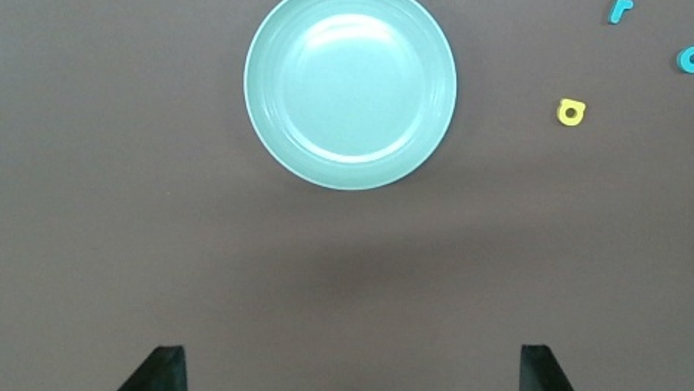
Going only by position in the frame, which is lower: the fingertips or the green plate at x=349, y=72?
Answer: The fingertips.
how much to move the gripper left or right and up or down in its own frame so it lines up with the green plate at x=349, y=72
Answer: Left: 31 millimetres / up: 97 millimetres.
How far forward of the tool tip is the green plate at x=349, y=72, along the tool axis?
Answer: 389 millimetres.
